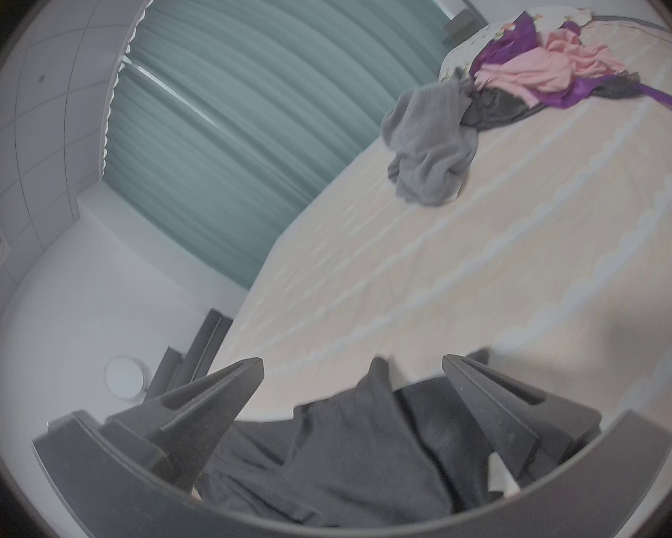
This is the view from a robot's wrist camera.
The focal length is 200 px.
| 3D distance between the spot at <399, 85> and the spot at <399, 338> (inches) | 60 |
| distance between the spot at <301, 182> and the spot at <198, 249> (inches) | 63 |
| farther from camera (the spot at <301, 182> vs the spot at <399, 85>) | spot at <301, 182> |
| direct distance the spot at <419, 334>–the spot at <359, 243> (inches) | 9 |
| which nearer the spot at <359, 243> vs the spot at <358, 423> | spot at <358, 423> |
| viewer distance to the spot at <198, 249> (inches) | 85 |
